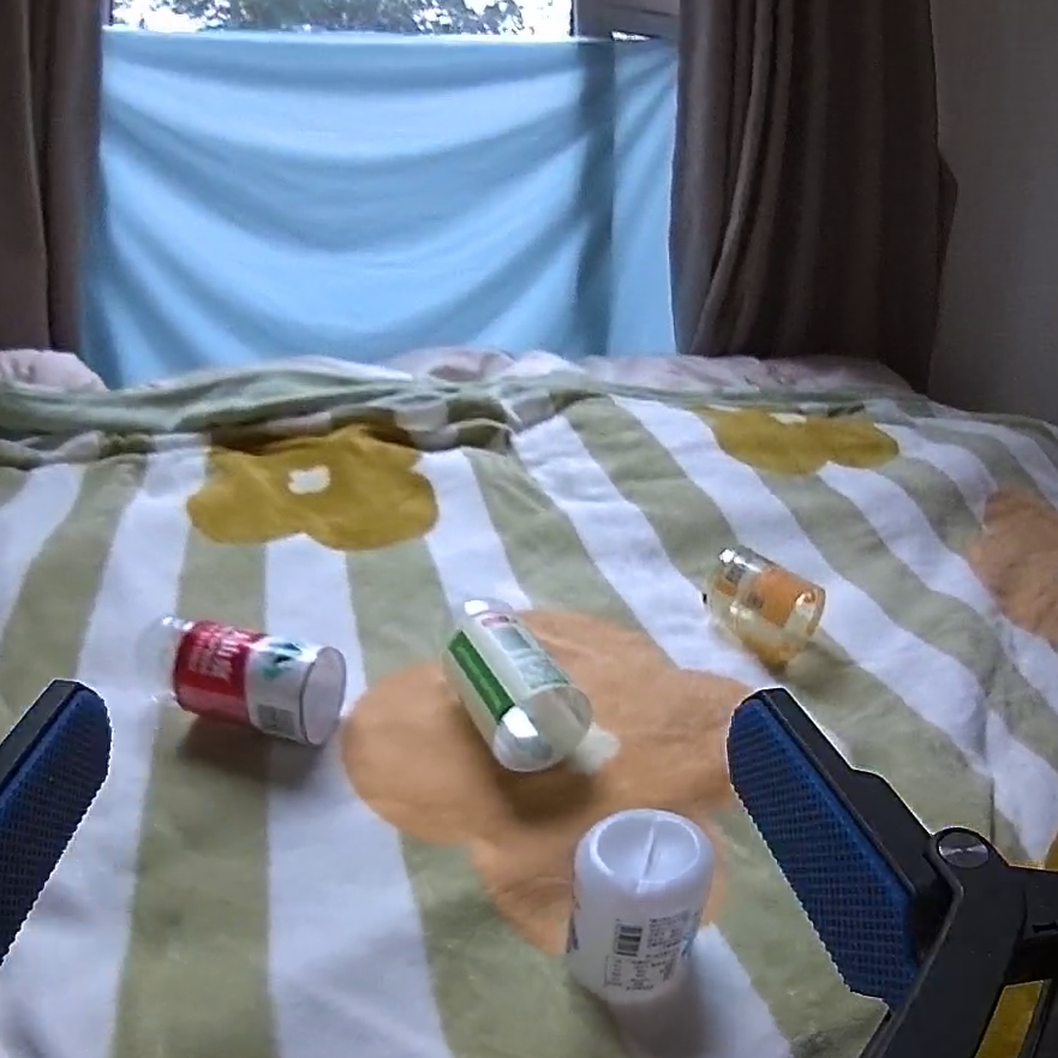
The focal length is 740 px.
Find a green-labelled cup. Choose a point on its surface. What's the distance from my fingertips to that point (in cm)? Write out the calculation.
Where the fingertips would meet: pixel (421, 679), depth: about 13.1 cm
Green-labelled cup: pixel (516, 695), depth: about 39.0 cm
Ahead = object depth - fingertip depth = 39.0 - 13.1 = 25.9 cm
Right of the fingertips: about 5.1 cm
Down from the fingertips: about 7.9 cm
Total distance = sqrt(ahead^2 + right^2 + down^2) = sqrt(25.9^2 + 5.1^2 + 7.9^2) = 27.6 cm
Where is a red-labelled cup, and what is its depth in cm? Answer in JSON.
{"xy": [250, 680], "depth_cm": 40.5}
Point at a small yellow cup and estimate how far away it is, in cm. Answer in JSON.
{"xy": [766, 603], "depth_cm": 47.8}
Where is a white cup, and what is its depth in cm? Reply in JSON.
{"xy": [640, 906], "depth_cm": 24.6}
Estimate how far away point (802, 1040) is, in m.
0.220
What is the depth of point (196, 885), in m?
0.322
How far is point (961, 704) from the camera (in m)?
0.397
